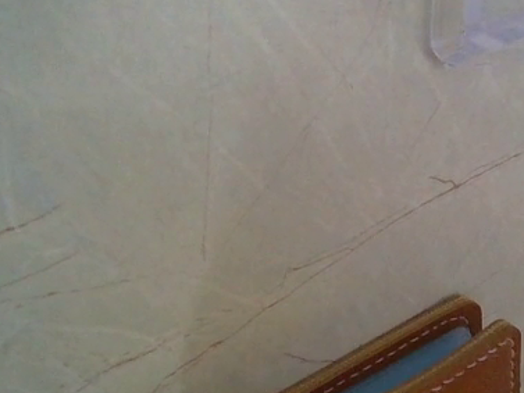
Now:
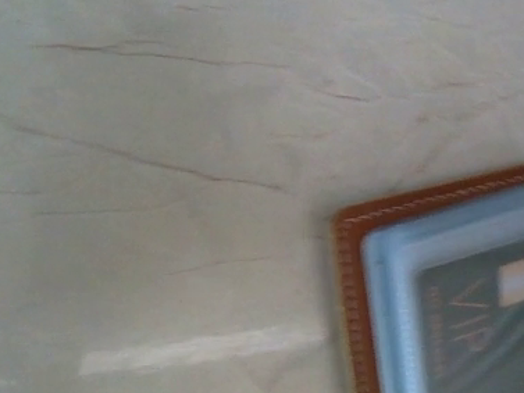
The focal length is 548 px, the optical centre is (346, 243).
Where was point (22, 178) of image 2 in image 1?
out of view
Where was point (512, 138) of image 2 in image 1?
[244, 382]
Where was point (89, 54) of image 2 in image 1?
out of view
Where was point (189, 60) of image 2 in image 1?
out of view
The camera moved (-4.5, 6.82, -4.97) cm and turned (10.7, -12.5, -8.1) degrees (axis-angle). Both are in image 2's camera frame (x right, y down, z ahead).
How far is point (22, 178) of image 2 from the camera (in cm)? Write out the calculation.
Same point in image 1: out of view, so can't triangulate
Depth by eye: about 10.8 cm
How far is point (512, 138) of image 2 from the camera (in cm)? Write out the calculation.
Same point in image 1: (244, 382)
Lens distortion: small
Without the rotation = (244, 382) rotated by (-10.7, 12.5, 8.1) degrees = (335, 485)
Parallax in y = 485 - 138 = 347 px
Pixels from centre = 485 - 243 = 242 px
Depth = (focal length * move down - pixels from centre * move ahead) / parallax = (548 * 6.82 - 242 * (-4.97)) / 347 = (3737.36 - (-1202.74)) / 347 = 4940.1 / 347 = 14.2 cm
